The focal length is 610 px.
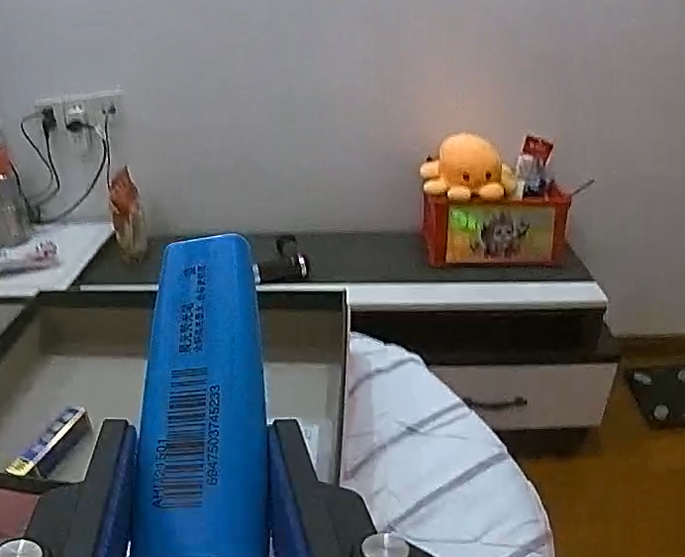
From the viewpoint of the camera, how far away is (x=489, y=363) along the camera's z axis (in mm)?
1264

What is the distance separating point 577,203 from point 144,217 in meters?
1.13

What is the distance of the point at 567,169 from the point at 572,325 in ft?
1.44

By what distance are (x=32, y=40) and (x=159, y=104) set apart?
38.5 cm

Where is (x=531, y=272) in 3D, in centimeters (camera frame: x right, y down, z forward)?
(43.5, -1.5, 135.2)

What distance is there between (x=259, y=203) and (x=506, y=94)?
0.69 meters

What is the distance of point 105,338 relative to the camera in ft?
1.72

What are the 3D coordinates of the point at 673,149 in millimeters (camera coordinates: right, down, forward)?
(932, -344, 1480)

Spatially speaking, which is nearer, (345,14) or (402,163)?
(345,14)

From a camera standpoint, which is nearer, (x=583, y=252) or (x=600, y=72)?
(x=600, y=72)

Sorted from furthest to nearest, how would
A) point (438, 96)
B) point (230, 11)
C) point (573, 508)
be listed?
point (438, 96) → point (230, 11) → point (573, 508)

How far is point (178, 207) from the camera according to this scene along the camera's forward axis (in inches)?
60.63

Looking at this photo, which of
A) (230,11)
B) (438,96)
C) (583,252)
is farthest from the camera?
(583,252)

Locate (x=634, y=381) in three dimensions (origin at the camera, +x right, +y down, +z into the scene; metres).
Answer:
(0.860, 0.282, 1.612)

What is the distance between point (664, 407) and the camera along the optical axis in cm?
150.2

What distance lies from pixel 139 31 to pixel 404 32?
63.6cm

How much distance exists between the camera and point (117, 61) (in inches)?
53.86

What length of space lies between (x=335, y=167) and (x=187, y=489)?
1.44 metres

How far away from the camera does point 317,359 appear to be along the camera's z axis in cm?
51.2

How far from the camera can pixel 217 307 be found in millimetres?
127

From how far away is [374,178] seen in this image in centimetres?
151.9

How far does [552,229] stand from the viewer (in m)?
1.35

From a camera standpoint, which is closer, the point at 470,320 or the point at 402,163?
the point at 470,320
